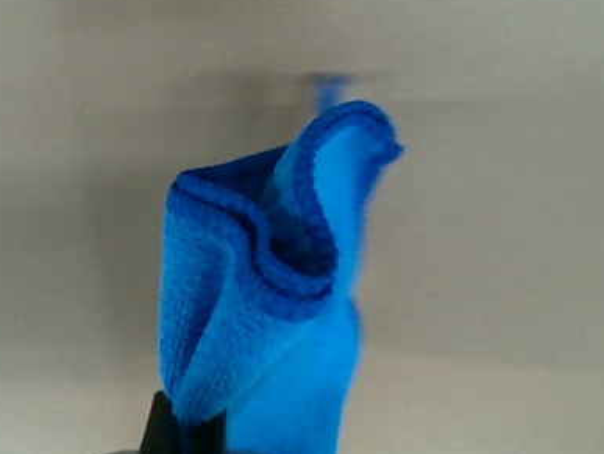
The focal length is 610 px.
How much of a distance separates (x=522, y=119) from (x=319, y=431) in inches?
7.05

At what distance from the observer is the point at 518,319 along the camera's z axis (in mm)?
334

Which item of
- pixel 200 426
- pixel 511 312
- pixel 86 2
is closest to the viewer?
pixel 200 426

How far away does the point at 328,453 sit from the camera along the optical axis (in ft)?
0.635

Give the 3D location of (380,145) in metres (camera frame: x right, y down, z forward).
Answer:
(0.030, -0.032, 0.244)

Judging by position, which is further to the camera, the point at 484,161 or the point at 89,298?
the point at 89,298

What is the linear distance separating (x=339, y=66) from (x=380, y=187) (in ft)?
0.206

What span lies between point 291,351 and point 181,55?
0.171 metres

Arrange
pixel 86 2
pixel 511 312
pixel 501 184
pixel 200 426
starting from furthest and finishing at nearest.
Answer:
1. pixel 511 312
2. pixel 501 184
3. pixel 86 2
4. pixel 200 426

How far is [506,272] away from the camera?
1.056 feet

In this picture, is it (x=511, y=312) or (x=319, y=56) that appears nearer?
(x=319, y=56)

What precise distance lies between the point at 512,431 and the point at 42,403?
0.292 metres

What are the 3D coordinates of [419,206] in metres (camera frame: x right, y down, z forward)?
(0.057, -0.010, 0.307)

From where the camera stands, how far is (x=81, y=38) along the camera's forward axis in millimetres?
278

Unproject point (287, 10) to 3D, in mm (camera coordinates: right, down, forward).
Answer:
(-7, -99, 272)

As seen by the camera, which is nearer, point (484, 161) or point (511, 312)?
point (484, 161)

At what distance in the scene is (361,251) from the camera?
32.1cm

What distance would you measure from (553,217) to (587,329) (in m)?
0.070

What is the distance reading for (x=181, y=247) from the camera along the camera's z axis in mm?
147

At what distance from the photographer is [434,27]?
0.273 m

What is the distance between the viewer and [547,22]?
27.1 centimetres

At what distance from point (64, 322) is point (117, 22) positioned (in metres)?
0.183

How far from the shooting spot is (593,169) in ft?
0.970
